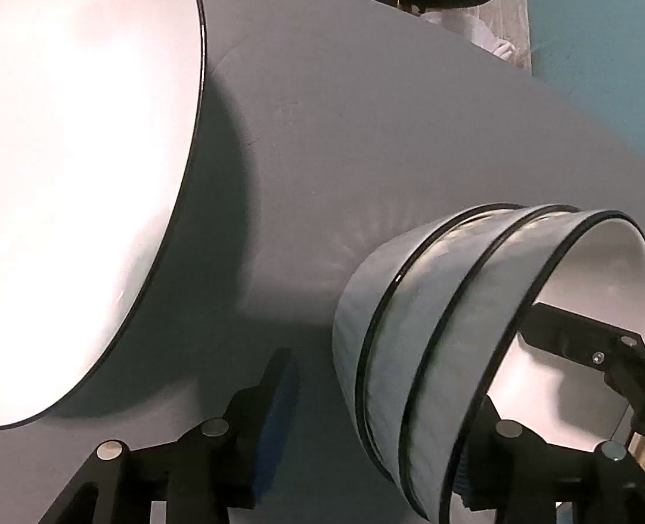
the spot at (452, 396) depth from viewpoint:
80 mm
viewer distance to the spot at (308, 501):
162 mm
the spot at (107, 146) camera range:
108 mm
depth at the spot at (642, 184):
244 mm
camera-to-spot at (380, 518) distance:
178 mm
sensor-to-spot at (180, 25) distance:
100 mm
